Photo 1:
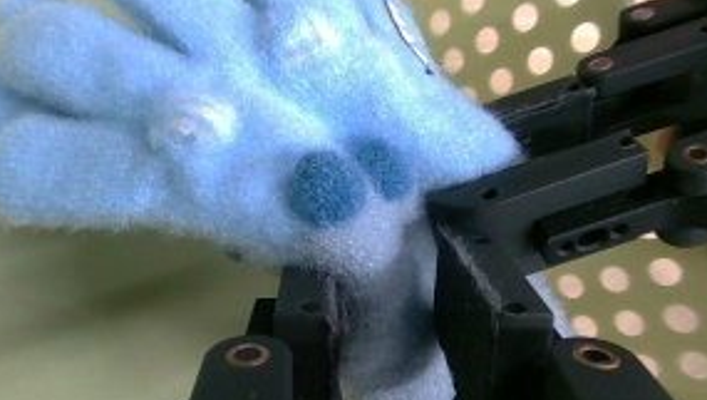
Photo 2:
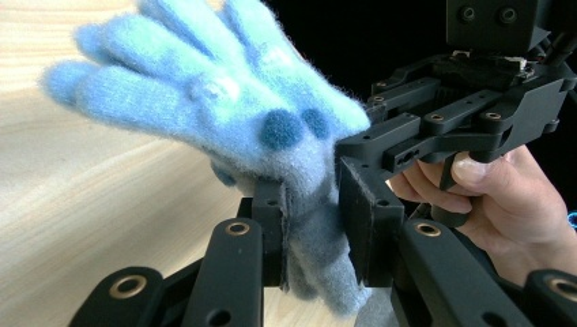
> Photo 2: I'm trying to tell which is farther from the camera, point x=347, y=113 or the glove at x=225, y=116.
Point x=347, y=113
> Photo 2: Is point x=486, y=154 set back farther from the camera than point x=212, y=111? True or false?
True
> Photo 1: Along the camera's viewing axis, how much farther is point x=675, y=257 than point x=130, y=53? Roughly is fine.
8cm
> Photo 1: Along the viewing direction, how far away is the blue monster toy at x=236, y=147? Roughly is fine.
8cm
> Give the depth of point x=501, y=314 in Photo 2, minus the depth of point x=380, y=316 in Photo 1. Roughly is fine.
-5cm
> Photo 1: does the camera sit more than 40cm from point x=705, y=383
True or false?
False
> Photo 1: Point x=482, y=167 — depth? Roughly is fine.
10cm
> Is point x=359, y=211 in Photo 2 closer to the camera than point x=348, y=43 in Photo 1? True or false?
True
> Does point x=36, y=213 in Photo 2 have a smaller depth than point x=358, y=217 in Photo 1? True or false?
False
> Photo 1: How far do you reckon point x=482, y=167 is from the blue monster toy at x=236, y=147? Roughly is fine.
4cm
